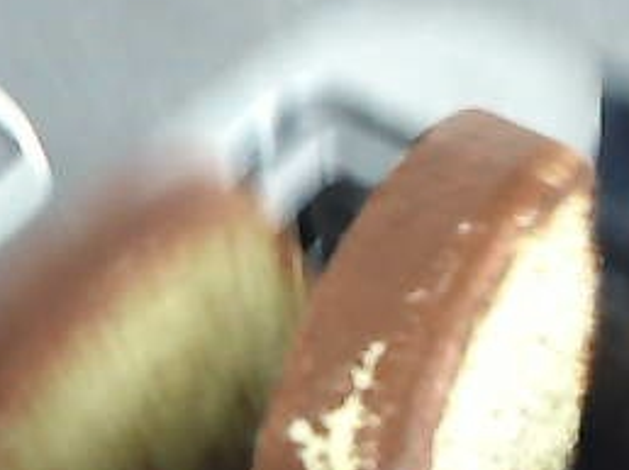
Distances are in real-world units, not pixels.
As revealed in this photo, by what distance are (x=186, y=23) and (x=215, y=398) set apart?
385 mm

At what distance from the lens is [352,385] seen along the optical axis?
0.306 feet

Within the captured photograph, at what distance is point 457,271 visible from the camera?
0.10m

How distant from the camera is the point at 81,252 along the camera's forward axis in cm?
16.9

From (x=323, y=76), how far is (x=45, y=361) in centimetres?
11.0

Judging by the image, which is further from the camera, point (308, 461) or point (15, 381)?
point (15, 381)

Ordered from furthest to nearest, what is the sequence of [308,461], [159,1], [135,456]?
[159,1], [135,456], [308,461]

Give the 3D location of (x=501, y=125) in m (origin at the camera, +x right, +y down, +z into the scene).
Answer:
(0.021, -0.012, 0.123)

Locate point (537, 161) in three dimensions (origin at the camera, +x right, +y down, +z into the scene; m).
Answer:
(0.024, -0.008, 0.117)

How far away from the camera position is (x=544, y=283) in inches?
5.39

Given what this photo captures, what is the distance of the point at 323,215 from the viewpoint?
0.24m

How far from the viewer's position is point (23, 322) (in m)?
0.16

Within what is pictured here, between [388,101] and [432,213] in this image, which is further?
[388,101]

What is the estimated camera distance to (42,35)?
0.55m

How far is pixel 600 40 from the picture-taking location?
531 millimetres

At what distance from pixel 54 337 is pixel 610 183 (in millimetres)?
119

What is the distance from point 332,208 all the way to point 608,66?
32.0 centimetres
